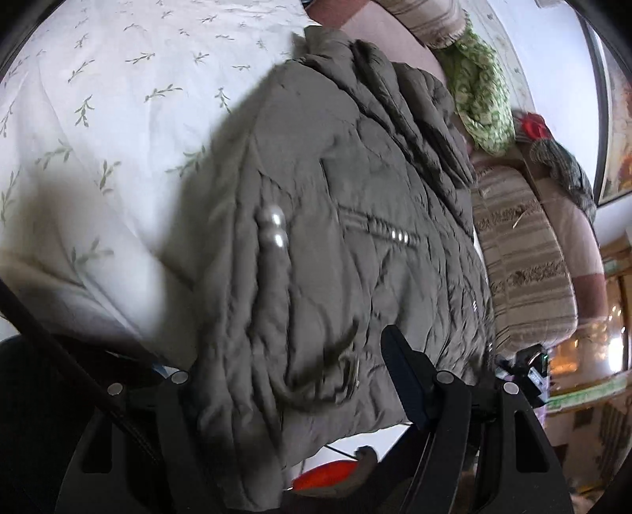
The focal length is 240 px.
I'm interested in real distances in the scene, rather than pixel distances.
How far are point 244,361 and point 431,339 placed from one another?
0.180 m

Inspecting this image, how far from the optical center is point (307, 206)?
12.5 centimetres

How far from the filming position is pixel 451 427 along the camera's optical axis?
0.162 ft

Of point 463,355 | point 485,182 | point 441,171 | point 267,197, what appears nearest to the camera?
point 267,197

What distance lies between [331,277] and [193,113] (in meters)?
0.131

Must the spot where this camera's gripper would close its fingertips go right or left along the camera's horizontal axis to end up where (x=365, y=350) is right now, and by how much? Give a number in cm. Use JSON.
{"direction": "right", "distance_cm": 3.1}

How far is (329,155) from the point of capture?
158mm

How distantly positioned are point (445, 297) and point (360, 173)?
16.1cm

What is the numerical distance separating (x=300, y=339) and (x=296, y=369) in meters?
0.014

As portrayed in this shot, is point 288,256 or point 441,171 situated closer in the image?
point 288,256

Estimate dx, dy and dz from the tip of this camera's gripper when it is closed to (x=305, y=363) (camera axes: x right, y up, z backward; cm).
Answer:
(-0.4, -1.0, 2.7)

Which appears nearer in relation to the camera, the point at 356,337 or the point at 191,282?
the point at 191,282

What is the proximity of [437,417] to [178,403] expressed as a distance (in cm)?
8.1

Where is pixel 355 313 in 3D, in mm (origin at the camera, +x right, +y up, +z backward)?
(23, -27, -134)

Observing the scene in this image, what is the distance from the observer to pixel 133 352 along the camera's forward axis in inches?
3.02

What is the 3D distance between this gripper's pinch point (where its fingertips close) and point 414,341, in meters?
0.099

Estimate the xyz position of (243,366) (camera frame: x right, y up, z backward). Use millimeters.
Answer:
(-27, -39, -84)

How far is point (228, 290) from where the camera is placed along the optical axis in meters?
0.085

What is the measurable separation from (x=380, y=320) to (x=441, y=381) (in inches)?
3.48

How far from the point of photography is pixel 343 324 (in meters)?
0.124

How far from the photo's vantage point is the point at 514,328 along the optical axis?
1.832 ft

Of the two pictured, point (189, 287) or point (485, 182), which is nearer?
point (189, 287)

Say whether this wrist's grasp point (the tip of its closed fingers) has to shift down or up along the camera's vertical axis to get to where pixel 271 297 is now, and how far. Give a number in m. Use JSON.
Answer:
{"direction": "up", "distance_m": 0.021}

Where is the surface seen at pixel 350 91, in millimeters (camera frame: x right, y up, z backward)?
(41, 202, -231)

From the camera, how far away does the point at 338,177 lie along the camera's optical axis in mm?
155

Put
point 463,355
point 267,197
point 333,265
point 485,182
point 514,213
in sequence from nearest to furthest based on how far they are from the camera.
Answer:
point 267,197, point 333,265, point 463,355, point 514,213, point 485,182

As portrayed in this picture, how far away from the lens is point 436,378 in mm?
70
